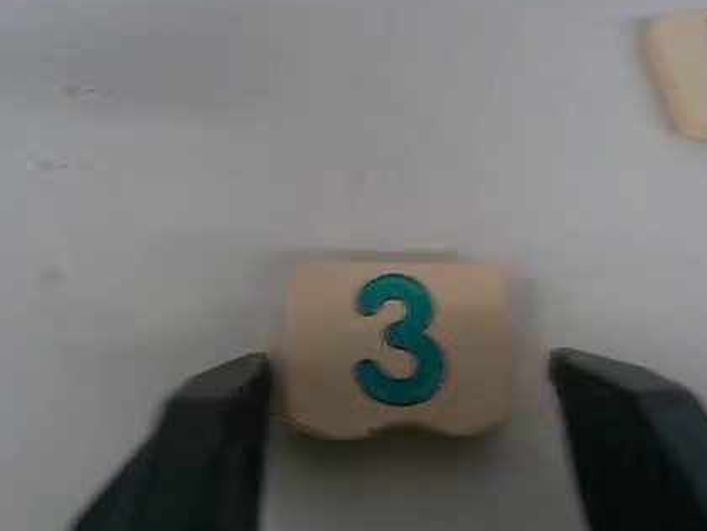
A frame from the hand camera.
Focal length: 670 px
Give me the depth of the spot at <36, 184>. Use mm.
116

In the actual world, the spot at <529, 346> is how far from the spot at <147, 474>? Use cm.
7.0

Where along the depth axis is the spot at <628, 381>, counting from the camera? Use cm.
7.9

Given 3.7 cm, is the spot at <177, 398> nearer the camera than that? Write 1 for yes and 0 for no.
0

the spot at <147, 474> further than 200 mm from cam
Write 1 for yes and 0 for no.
0

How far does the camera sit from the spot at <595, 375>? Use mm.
82

